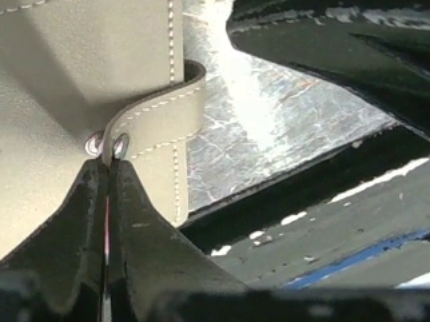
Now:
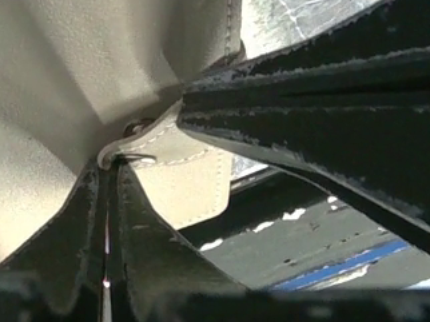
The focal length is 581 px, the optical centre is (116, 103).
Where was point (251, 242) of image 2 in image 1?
hidden
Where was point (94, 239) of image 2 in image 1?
on the gripper
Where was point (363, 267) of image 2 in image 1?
hidden
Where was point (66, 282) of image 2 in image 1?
on the gripper
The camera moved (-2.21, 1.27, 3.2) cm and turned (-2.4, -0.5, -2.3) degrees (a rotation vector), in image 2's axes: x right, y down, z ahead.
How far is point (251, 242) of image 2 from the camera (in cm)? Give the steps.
In image 1: hidden, so can't triangulate
Depth by eye ≈ 22.8 cm
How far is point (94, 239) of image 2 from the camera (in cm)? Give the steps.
In image 1: it moves with the camera, so can't triangulate
Depth by eye ≈ 9.4 cm
